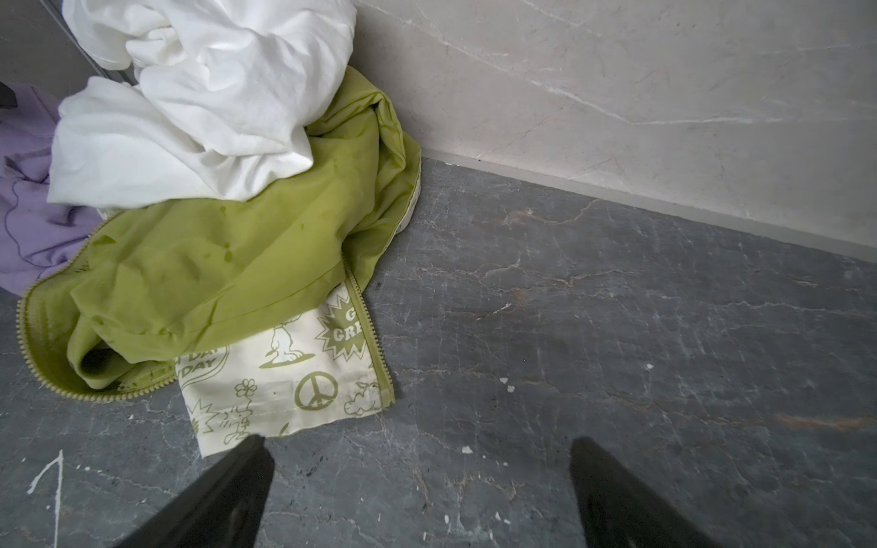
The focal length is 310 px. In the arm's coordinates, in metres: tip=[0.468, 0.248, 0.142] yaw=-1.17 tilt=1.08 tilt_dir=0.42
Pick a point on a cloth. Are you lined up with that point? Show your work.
Cloth: at (239, 65)
Going straight down, the gripper lands at: (425, 476)
Gap right in the image: about -0.110 m
Gap up in the image: about 0.197 m
Image right, in the arm's axes = (cos(yaw), sin(yaw)) = (cos(-1.17), sin(-1.17)) = (0.390, -0.921)
Image up, in the arm's axes = (-sin(yaw), cos(yaw)) = (0.921, 0.390)
Move = gap right * image right + gap up * image up = -0.110 * (0.390, -0.921) + 0.197 * (0.921, 0.390) = (0.139, 0.178) m
Goal = tip + move = (0.468, 0.248) + (0.139, 0.178) = (0.607, 0.426) m
Length of the move = sqrt(0.139^2 + 0.178^2) = 0.226 m
Lined up (within 0.02 m)? 0.226 >= 0.02, so no
